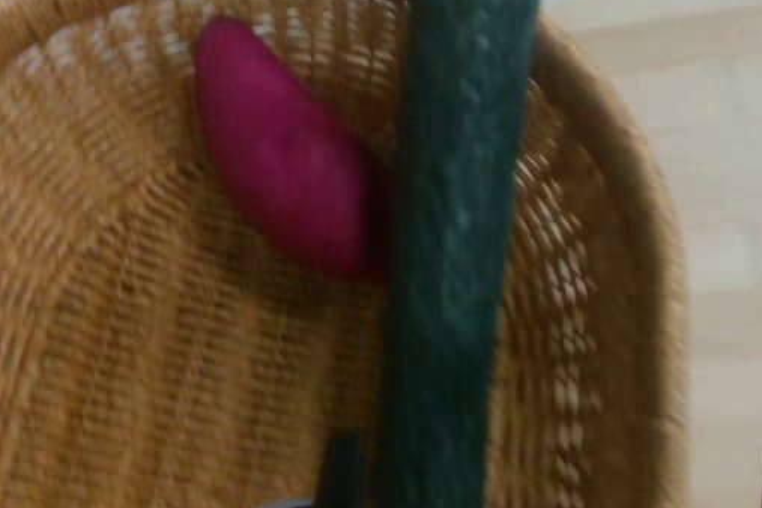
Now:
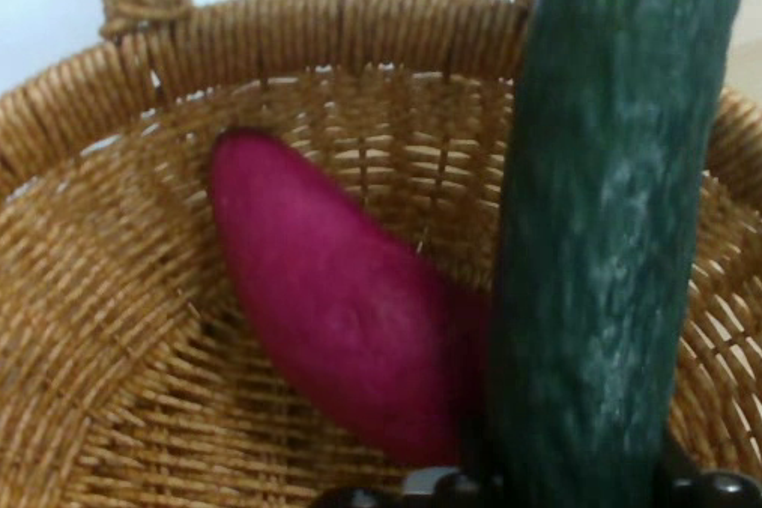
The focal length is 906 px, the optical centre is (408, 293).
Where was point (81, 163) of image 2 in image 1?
[108, 21]
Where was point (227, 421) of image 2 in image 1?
[184, 235]
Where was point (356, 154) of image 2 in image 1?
[308, 55]
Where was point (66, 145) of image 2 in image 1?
[100, 3]
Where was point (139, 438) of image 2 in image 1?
[118, 237]
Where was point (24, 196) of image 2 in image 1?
[65, 36]
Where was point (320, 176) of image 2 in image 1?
[275, 58]
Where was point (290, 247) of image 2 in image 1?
[243, 98]
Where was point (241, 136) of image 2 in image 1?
[223, 22]
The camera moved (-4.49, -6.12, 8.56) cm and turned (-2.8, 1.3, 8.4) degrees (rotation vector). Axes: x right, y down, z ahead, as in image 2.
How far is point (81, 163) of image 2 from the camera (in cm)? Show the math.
In image 1: (108, 21)
Lens distortion: small
With the camera's turn undone = (108, 21) rotated by (2.8, -1.3, -8.4) degrees = (40, 19)
Parallax in y = 19 - 163 = -144 px
Pixels from centre = 19 - 293 = -274 px
Depth = (focal length * move down - pixels from centre * move ahead) / parallax = (906 * (-6.12) - (-274) * 8.56) / (-144) = (-5544.72 - (-2345.44)) / (-144) = -3199.28 / (-144) = 22.2 cm
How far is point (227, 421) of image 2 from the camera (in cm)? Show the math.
In image 1: (184, 235)
Lens distortion: small
With the camera's turn undone = (184, 235) rotated by (2.8, -1.3, -8.4) degrees = (152, 225)
Parallax in y = 225 - 421 = -196 px
Pixels from centre = 225 - 293 = -68 px
Depth = (focal length * move down - pixels from centre * move ahead) / parallax = (906 * (-6.12) - (-68) * 8.56) / (-196) = (-5544.72 - (-582.08)) / (-196) = -4962.64 / (-196) = 25.3 cm
